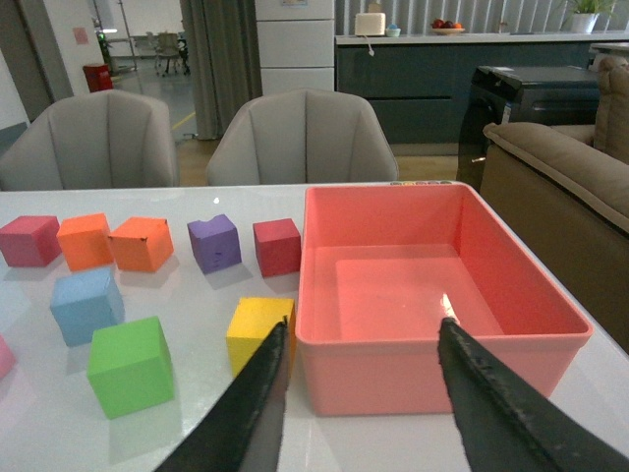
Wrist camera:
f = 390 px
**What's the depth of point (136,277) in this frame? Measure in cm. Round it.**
58 centimeters

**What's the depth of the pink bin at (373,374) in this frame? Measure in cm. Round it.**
33 centimeters

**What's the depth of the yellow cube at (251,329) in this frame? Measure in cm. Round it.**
38 centimeters

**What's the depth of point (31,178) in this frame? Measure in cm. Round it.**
102 centimeters

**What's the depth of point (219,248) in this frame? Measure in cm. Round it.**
57 centimeters

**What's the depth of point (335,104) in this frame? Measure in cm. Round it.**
103 centimeters

